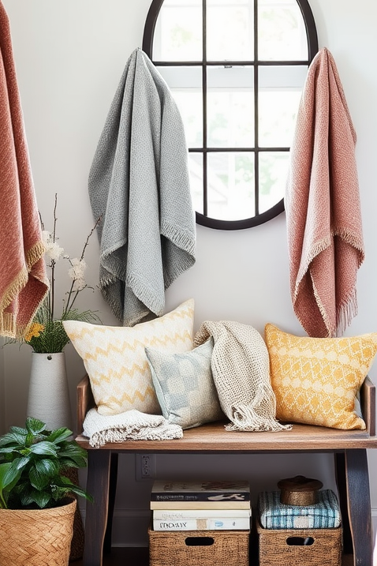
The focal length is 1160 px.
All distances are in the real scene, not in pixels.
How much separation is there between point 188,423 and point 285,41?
1.47 meters

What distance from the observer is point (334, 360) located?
404cm

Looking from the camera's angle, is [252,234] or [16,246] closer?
[16,246]

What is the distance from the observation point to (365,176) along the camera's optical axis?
431cm

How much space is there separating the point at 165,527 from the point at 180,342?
2.18 feet

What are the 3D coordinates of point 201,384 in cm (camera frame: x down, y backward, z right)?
(35, -404, 5)

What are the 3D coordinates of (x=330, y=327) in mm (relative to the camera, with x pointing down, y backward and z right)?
(163, -4180, 516)

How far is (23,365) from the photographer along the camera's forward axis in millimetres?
4348

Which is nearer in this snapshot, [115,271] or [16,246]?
[16,246]

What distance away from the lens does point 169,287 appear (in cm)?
436

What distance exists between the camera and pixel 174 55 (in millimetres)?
4354

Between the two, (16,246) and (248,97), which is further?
(248,97)

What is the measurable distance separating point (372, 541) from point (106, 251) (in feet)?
4.58

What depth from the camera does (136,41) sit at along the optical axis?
432 cm

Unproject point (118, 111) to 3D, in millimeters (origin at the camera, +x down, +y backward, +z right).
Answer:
(-619, -4236, -252)

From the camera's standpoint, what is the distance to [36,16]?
432 centimetres

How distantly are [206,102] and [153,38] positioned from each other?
0.30 m

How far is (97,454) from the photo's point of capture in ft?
12.6

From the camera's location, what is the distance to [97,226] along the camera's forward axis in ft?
14.2

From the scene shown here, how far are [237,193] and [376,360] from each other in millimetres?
817

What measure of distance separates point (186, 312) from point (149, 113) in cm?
73
